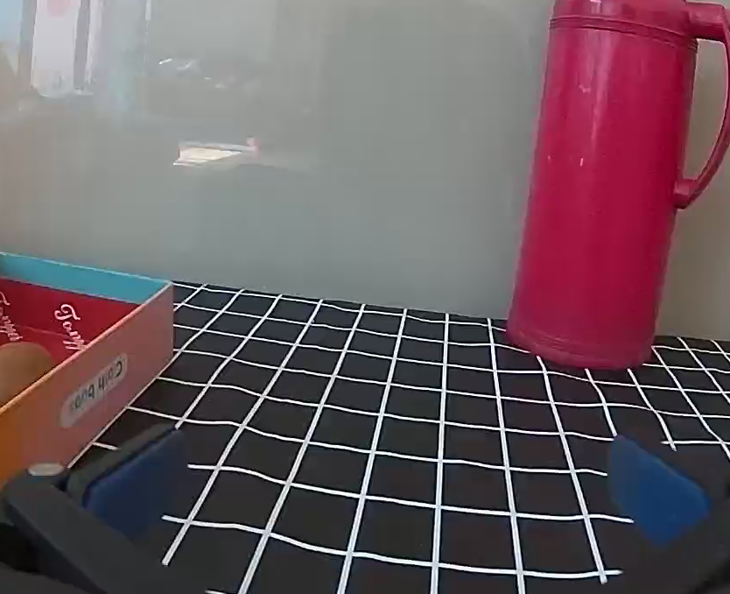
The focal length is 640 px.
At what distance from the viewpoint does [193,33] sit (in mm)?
597

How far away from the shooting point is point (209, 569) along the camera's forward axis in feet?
0.84

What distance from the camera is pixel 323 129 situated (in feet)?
2.00

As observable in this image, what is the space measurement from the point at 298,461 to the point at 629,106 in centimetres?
35.2

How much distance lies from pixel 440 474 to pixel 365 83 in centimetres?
38.6

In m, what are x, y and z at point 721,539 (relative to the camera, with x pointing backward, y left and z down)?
(-0.067, -0.043, 0.030)

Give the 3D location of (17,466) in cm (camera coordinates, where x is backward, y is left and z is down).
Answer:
(-26.1, 15.9, 7.8)

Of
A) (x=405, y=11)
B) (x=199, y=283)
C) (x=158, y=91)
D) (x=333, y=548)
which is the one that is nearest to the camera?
(x=333, y=548)

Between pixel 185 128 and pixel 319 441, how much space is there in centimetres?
38.9

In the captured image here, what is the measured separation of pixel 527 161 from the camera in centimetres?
59.2

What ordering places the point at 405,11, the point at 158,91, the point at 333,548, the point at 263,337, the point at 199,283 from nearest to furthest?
the point at 333,548, the point at 263,337, the point at 405,11, the point at 158,91, the point at 199,283

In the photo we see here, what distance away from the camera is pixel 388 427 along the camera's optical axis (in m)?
0.40

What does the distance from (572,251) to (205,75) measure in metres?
0.39

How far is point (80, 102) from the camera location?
63.0 centimetres

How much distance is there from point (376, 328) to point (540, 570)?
304mm

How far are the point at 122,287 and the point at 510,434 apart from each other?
28.4cm

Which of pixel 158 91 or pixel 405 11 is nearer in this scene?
pixel 405 11

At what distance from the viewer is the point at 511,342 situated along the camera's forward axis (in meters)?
0.55

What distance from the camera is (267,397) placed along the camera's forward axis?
0.42 meters

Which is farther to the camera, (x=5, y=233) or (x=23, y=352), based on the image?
(x=5, y=233)

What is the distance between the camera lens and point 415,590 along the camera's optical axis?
258mm

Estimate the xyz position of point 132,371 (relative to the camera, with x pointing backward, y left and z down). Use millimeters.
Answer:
(-383, 143, 46)
